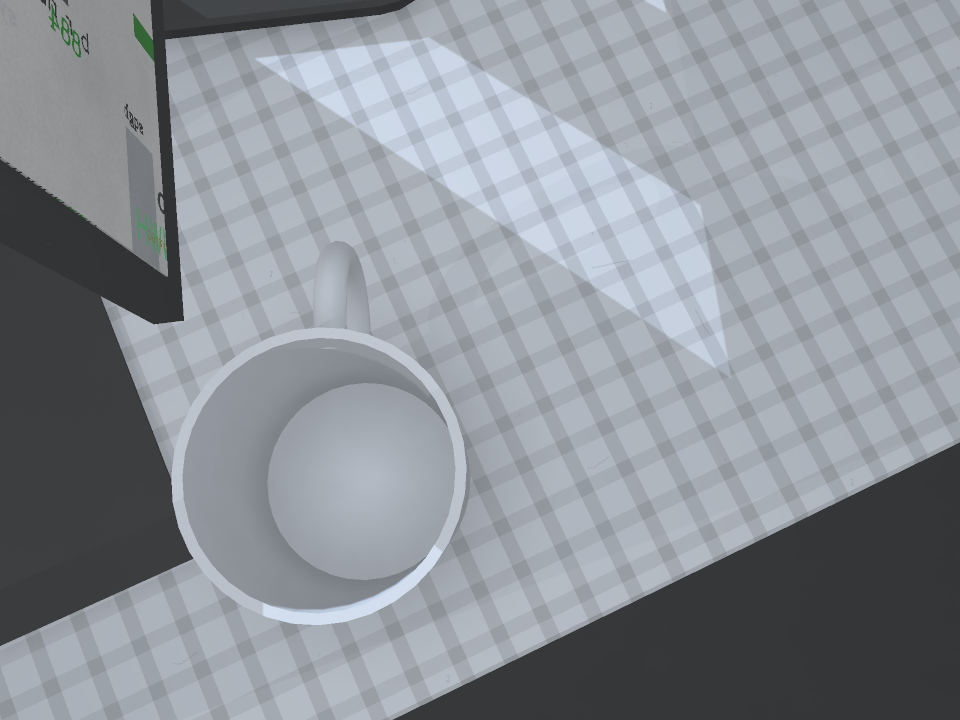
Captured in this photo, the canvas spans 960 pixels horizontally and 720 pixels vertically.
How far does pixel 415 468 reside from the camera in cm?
31.3

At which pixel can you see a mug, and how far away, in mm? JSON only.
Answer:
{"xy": [320, 465], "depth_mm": 313}

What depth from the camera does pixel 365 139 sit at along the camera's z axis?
339 mm

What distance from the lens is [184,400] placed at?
1.053 feet

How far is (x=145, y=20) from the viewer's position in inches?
8.44

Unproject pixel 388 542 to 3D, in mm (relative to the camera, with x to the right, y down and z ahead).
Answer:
(-34, 68, 308)

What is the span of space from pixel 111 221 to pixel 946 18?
0.345 m

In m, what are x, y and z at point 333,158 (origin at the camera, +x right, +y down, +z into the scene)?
(-0.060, -0.083, 0.338)

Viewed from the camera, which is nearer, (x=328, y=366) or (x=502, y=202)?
(x=328, y=366)

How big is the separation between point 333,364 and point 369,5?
16.3 centimetres

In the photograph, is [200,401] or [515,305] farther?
[515,305]

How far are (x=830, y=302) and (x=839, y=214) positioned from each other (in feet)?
0.122

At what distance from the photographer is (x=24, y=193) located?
0.142 meters

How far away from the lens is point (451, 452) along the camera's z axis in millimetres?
314

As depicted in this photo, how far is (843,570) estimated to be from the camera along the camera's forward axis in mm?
1033

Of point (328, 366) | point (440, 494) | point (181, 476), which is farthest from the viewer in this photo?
point (440, 494)

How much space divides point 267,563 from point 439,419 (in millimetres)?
85

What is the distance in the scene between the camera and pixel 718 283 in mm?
329
